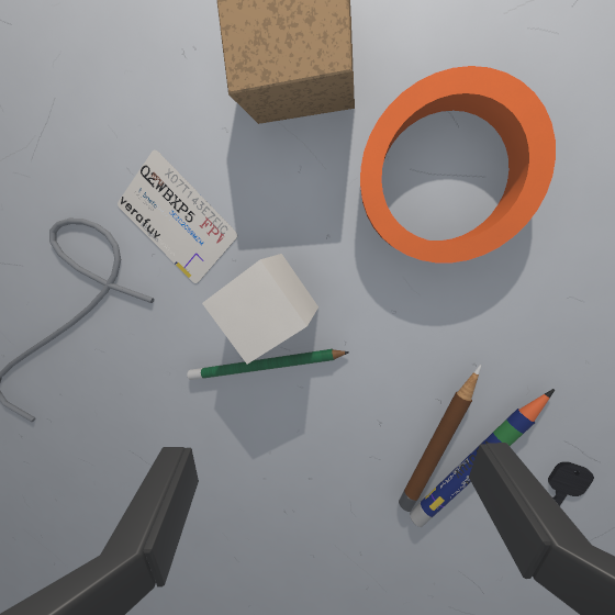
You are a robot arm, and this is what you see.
**How far back from the lens is the marker located at <438, 443> (cm)? Reply in plain English.**
Estimated at 22.3 centimeters.

**Is it the key located at <569, 480> or the box located at <288, 56> that's farther from the camera? Reply in plain English.**
I think the key.

**I need the actual distance from the point at <492, 290> to the block located at <261, 306>, not the on-screen one. I need it in cm. Reply in plain English.**
~15.2 centimeters

**How far off is the pen located at <266, 364> from the marker located at <438, 443> (cm)? Reply in plain English.**
Just about 14.1 centimeters.

**Please tell me the depth of the card located at <176, 217> as seen from the camera. I need it in cm. Reply in plain English.**
22.8 centimeters from the camera.

